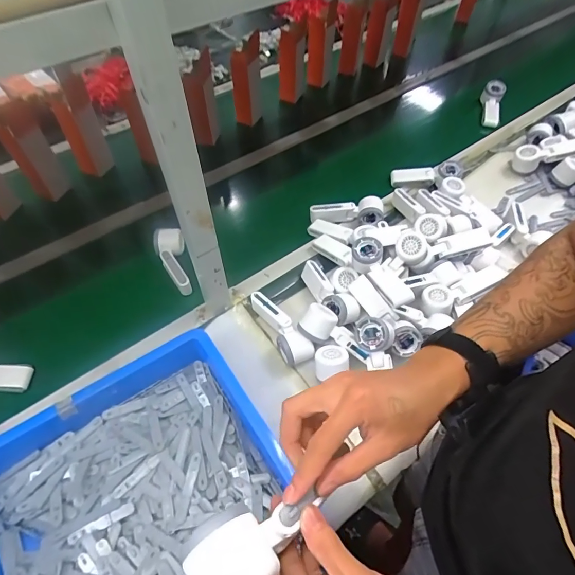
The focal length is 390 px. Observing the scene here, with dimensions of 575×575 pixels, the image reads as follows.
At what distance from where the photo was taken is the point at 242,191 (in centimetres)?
108.4

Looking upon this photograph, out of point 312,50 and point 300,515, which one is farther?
point 312,50

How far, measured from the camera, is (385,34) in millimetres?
1346

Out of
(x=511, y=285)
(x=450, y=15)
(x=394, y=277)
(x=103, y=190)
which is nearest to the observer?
(x=511, y=285)

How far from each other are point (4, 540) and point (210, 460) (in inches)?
11.53

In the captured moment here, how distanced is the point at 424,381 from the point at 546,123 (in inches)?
42.78

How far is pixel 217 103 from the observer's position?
133.1 cm

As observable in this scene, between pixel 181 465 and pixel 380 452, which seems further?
pixel 181 465

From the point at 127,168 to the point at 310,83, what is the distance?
69.4 centimetres

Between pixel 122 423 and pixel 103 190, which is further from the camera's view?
pixel 103 190

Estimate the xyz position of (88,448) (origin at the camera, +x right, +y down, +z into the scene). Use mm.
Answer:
(-305, 246, 602)

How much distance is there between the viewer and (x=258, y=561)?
280 mm

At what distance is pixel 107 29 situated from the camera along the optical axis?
0.374m

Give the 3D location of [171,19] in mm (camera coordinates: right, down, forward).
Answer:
(-116, -268, 394)

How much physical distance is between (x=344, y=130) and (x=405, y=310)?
70.2 centimetres

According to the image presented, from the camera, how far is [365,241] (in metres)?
0.742

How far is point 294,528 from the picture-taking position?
302 millimetres

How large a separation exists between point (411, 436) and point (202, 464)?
1.228 ft

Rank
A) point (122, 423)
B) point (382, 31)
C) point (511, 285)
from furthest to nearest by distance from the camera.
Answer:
point (382, 31), point (122, 423), point (511, 285)

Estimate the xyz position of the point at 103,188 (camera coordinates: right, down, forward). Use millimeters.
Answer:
(-478, -257, 1024)

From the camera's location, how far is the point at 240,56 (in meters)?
1.021

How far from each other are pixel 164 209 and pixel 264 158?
0.299m

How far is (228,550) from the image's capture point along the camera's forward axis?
0.952ft
